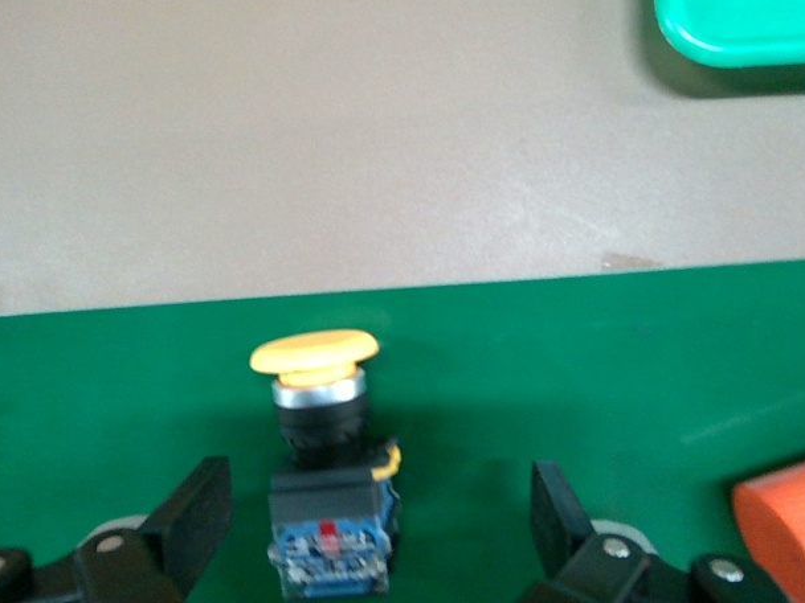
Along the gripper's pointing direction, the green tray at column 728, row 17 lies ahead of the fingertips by 10 centimeters.
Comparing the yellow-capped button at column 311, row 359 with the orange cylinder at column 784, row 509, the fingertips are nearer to the yellow-capped button.
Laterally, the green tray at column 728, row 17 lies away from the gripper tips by 16 centimeters right.
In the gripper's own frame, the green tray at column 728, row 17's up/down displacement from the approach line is 18 centimeters up.
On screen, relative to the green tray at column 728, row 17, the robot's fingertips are lower.
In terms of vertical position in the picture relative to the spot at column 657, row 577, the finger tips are further up.
